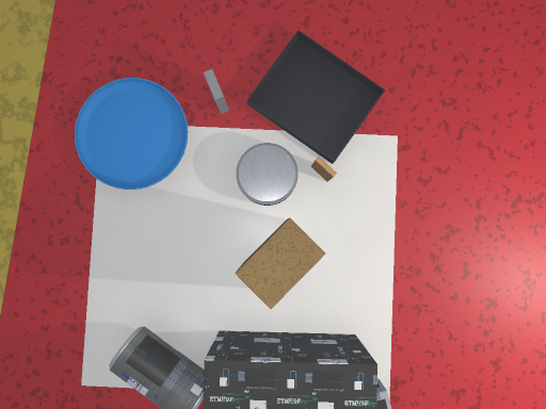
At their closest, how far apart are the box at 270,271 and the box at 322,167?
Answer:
approx. 8.0 cm
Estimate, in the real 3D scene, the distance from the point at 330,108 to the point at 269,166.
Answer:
approx. 13.1 cm
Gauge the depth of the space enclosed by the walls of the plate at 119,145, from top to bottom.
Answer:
approx. 1.1 cm
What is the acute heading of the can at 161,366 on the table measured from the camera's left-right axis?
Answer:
approx. 35 deg
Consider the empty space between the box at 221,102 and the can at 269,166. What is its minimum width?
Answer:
approx. 6.9 cm
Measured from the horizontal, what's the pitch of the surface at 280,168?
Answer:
approx. 0 deg
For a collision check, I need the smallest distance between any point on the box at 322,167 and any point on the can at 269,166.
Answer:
approx. 2.2 cm
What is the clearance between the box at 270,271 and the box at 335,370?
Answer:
approx. 5.9 cm
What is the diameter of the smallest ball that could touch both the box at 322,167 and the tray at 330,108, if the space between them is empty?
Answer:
approx. 1.4 cm
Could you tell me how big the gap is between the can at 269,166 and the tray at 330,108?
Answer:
approx. 2.6 cm
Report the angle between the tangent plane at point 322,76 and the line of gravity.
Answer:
approx. 90 deg
